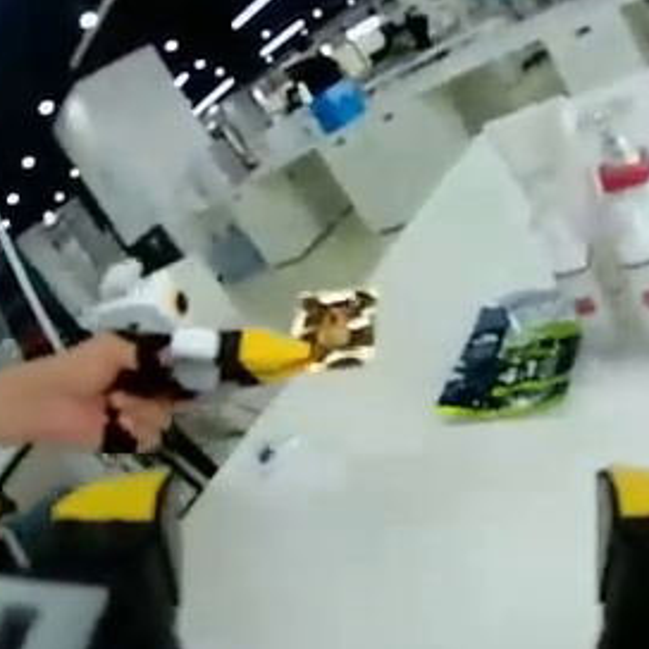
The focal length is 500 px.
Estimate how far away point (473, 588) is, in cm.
23.9
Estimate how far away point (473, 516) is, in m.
0.288
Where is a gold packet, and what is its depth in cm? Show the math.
Location: (332, 323)
Endpoints: (292, 330), (373, 330)
Size in pixels = 373 - 292 = 81 px
Real size: about 5.6 cm
Depth = focal length * real size / size in pixels = 500 * 5.6 / 81 = 34.6 cm
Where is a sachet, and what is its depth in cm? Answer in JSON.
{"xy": [511, 363], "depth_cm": 39.4}
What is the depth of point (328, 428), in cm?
46.7
